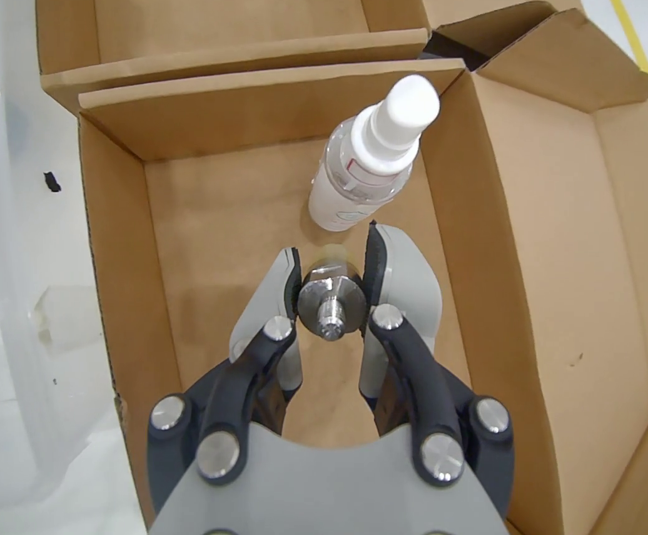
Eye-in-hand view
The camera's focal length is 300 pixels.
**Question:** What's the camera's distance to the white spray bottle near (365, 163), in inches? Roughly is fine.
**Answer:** About 4 in.

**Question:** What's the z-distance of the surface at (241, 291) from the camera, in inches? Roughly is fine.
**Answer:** It's roughly 8 in from the lens.

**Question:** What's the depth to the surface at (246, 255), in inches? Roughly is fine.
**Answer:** Close to 8 in.

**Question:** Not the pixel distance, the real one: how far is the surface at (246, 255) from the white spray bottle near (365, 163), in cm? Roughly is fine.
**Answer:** That's roughly 13 cm.

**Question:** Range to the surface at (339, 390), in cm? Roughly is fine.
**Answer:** Approximately 22 cm.

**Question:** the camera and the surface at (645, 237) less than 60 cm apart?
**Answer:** yep

